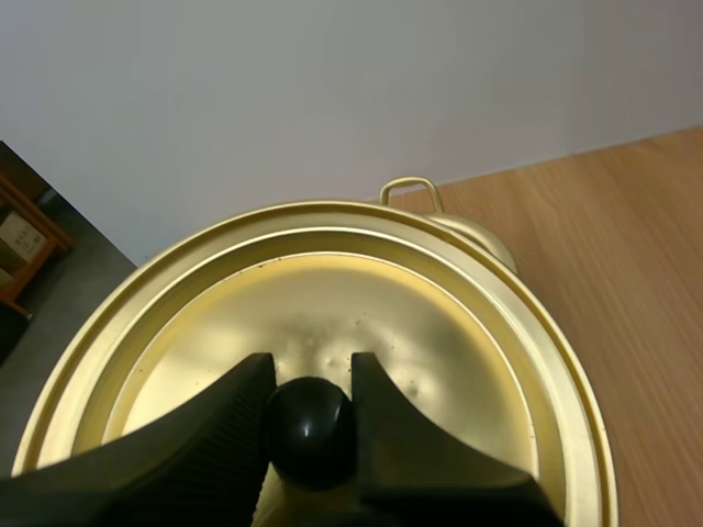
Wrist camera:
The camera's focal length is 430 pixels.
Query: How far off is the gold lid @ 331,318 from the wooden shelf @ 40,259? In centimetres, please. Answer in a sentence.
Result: A straight line from the wooden shelf @ 40,259 to the gold lid @ 331,318 would be 252.8 centimetres long.
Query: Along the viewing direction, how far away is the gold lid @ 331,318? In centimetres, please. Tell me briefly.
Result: The depth of the gold lid @ 331,318 is 15.8 centimetres.
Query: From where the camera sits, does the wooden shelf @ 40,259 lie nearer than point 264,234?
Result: No
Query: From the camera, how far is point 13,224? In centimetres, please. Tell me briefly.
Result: In camera coordinates, point 13,224 has a depth of 204.0 centimetres.
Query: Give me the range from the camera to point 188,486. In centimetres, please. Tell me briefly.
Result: In camera coordinates, point 188,486 has a depth of 6.9 centimetres.
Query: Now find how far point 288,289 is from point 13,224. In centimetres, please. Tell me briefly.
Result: The 3D distance between point 13,224 and point 288,289 comes to 250.1 centimetres.
